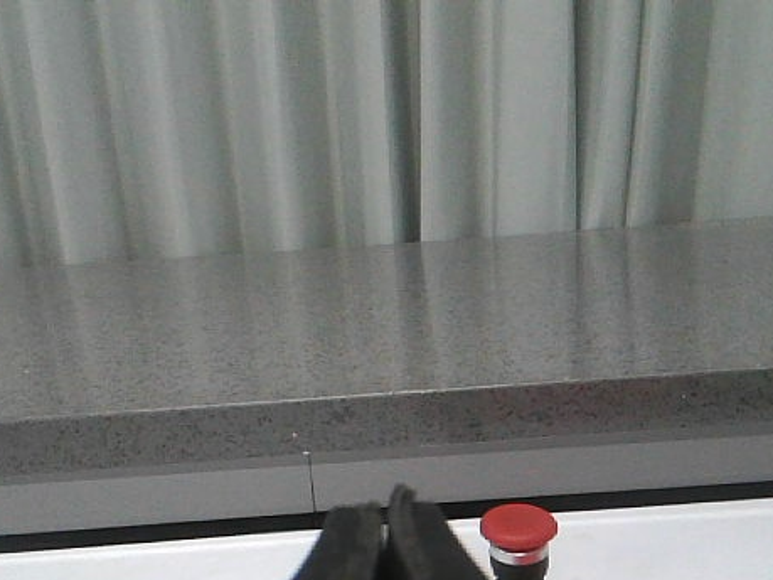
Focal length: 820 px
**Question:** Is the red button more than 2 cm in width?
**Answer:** Yes

